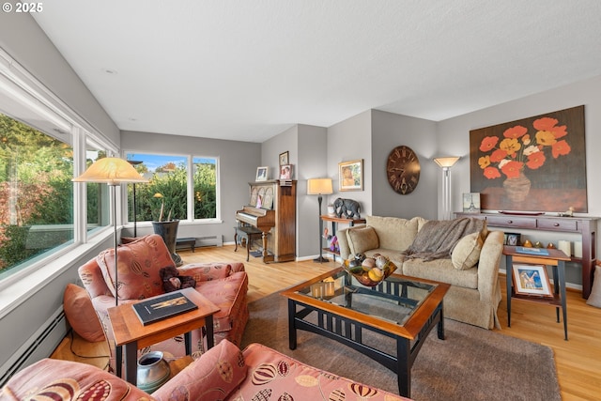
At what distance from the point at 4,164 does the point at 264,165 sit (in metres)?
4.87

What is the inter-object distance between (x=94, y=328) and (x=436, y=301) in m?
2.71

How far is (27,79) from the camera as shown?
6.06 ft

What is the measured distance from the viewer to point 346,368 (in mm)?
1875

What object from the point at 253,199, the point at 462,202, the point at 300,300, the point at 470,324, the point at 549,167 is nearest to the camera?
the point at 300,300

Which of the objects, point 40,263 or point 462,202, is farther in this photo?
point 462,202

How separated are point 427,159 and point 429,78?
2.02 metres

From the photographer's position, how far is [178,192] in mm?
5902

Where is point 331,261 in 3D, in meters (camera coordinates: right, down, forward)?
(0.57, 1.10, 4.85)

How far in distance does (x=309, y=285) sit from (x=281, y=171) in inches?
130

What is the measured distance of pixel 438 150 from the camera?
15.9ft

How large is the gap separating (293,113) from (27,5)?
2.99m

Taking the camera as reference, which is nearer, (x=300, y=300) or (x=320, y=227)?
(x=300, y=300)

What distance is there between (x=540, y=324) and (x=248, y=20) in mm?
3576

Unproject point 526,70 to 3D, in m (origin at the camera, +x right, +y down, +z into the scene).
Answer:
(2.42, -1.39, 2.88)

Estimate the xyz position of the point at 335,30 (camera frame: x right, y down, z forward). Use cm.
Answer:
(28, -136, 214)

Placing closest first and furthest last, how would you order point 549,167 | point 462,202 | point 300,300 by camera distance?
1. point 300,300
2. point 549,167
3. point 462,202

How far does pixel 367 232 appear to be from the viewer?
3.54 meters

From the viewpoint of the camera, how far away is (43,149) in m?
2.34

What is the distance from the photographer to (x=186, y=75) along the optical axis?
2.90m

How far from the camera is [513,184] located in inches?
151

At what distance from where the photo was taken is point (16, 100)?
194 centimetres

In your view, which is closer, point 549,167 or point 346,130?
point 549,167
